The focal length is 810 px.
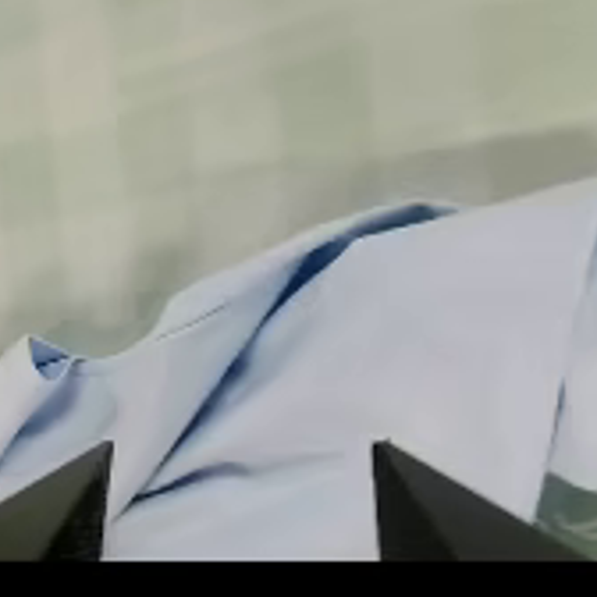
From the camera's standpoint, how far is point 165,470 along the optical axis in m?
0.346

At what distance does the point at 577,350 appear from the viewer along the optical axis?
272 millimetres

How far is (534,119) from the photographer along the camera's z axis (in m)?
0.272

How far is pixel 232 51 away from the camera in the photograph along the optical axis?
12.63 inches

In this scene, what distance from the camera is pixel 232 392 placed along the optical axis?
1.084 feet

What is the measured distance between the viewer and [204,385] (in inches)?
13.10

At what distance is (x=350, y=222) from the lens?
0.995 feet

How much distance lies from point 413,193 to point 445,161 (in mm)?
15

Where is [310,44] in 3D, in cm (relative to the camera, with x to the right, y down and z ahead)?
(0.4, -9.4, 30.5)

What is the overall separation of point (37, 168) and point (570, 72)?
0.768 feet

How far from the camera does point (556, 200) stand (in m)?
0.271

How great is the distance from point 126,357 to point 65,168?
9.2cm

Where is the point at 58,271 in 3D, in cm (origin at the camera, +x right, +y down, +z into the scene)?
(-11.1, -1.2, 37.0)

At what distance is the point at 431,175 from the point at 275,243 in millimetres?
66

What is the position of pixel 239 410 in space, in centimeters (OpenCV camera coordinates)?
(-2.4, 4.5, 32.7)

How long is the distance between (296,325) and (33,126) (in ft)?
0.535

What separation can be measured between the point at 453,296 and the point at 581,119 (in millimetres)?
70

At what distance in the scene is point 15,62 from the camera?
1.232ft

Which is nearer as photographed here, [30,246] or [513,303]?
[513,303]

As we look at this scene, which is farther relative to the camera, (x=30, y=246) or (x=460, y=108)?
(x=30, y=246)
